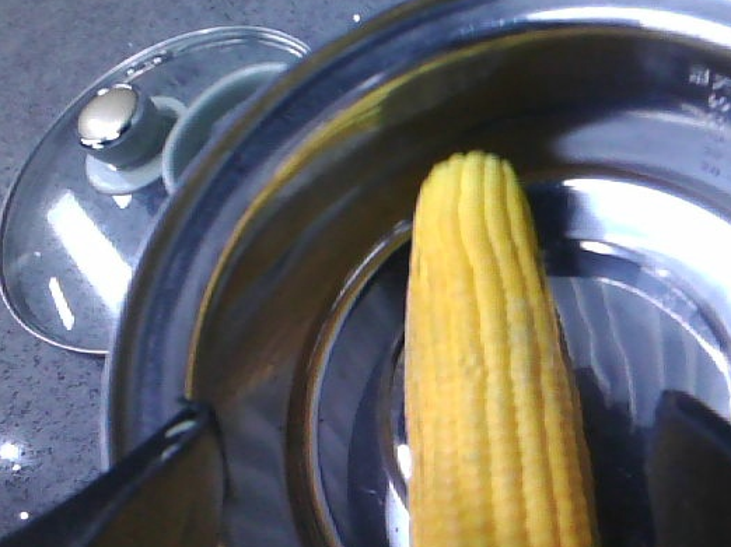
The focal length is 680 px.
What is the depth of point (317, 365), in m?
0.27
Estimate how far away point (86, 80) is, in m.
0.52
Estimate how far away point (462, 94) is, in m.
0.25
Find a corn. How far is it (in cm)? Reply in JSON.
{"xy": [500, 486], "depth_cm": 19.0}
